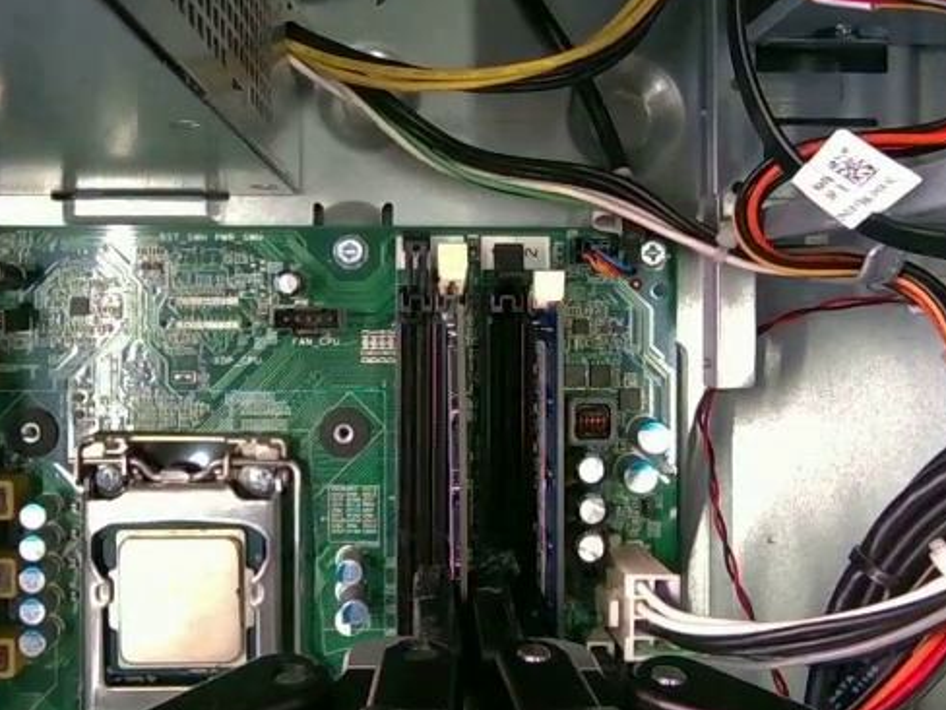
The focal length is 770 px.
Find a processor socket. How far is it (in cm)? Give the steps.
Location: (187, 586)
Edges: (178, 530), (178, 668)
Apparent size = 668 - 530 = 138 px
True size ≈ 3.2 cm
Distance from the camera = focal length · true size / apparent size = 770 · 3.2 / 138 = 17.9 cm
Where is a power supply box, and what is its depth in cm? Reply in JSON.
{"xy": [31, 2], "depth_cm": 6.9}
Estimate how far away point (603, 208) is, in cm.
17.9
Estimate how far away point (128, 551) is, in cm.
17.7
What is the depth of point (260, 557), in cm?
17.8
